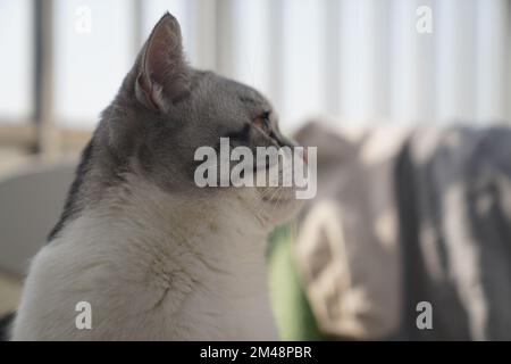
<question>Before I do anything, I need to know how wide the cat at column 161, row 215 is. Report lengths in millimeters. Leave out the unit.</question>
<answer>155</answer>
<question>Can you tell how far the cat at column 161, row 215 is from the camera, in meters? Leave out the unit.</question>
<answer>0.508</answer>
